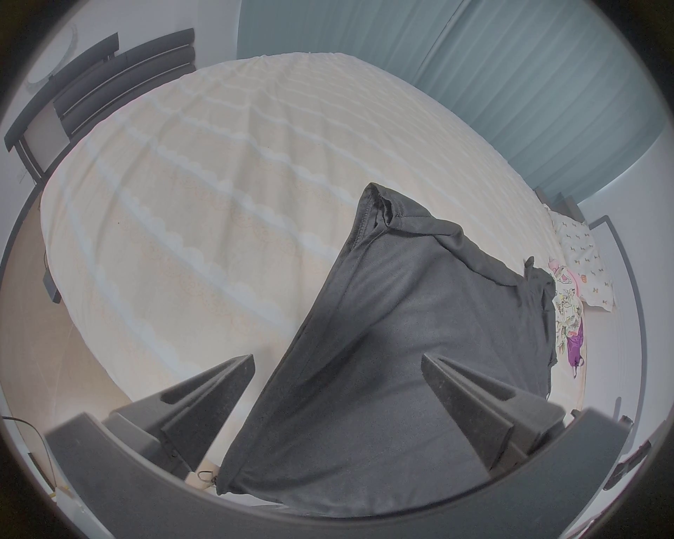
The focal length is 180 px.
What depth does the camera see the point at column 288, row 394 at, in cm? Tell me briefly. The point at column 288, row 394 is at a depth of 11.9 cm.
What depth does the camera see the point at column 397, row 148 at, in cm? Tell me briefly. The point at column 397, row 148 is at a depth of 28.8 cm.
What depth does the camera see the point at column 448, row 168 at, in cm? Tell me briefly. The point at column 448, row 168 is at a depth of 33.1 cm.
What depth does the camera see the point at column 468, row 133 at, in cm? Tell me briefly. The point at column 468, row 133 is at a depth of 59.4 cm.
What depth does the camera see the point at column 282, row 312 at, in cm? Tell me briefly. The point at column 282, row 312 is at a depth of 14.5 cm.
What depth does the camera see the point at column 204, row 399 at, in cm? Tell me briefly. The point at column 204, row 399 is at a depth of 4.9 cm.
